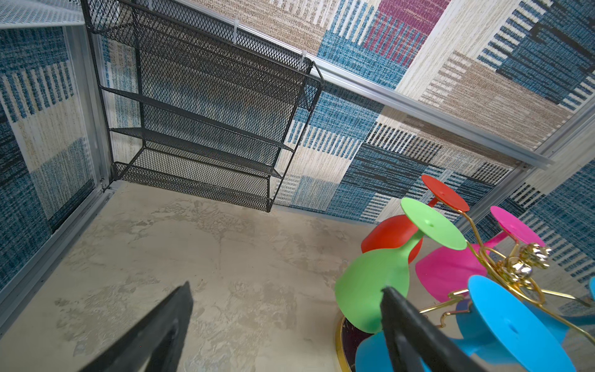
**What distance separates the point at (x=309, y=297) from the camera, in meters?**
0.457 m

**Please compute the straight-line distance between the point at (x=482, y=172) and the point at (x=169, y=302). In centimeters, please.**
93.9 cm

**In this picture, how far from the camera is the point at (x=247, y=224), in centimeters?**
55.3 cm

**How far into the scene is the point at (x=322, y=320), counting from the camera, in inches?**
16.9 in

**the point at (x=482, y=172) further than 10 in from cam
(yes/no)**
Yes

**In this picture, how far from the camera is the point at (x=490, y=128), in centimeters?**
59.7 cm

